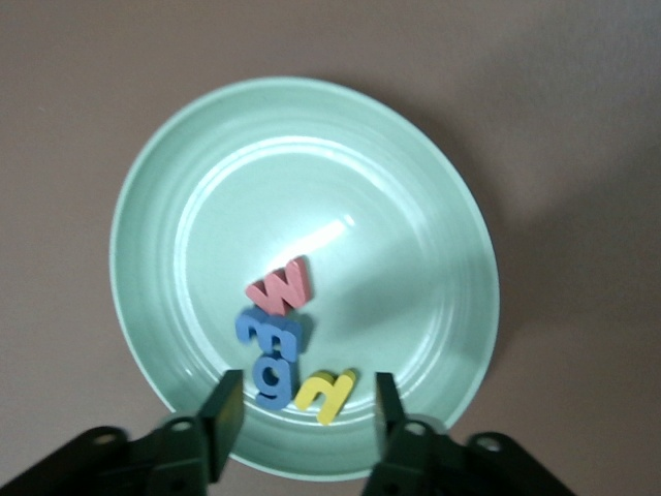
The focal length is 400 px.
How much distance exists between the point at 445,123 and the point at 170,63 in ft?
0.493

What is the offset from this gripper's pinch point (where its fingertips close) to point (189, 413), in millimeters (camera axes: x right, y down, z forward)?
(-34, -13, -43)

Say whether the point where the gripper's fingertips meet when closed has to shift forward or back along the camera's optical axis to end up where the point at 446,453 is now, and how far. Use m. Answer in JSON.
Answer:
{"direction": "back", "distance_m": 0.054}

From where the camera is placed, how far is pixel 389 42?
0.183m

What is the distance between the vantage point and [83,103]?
0.237 meters

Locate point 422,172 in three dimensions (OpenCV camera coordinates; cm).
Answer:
(3.8, -3.4, 17.0)

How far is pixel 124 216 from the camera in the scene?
21.1cm

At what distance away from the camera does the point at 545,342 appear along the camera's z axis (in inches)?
7.41

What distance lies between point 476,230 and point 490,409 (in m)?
0.099

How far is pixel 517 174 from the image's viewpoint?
0.586ft

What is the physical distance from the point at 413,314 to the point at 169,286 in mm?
138

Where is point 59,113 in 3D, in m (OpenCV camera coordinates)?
(-0.168, -0.085, 0.243)

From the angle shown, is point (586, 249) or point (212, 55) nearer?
point (586, 249)

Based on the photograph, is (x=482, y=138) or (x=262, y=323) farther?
(x=262, y=323)

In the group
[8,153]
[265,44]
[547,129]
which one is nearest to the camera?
[547,129]

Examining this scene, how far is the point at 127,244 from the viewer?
217 mm

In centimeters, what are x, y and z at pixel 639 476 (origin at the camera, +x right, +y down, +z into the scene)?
(14.4, 10.5, 18.7)

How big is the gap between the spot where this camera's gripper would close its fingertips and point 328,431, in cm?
6.5

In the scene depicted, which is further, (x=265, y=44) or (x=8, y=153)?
(x=8, y=153)

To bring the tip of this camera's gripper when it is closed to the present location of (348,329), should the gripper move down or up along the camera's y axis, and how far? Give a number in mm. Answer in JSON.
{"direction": "up", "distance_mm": 22}

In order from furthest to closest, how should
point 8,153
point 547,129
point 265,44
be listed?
point 8,153 > point 265,44 > point 547,129

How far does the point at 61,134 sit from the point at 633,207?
31.0 centimetres

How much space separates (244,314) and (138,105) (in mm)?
133

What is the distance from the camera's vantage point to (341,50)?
0.190m

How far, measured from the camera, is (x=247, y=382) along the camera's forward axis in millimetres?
233

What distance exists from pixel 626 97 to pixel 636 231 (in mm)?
56

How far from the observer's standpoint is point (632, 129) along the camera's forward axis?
164 millimetres
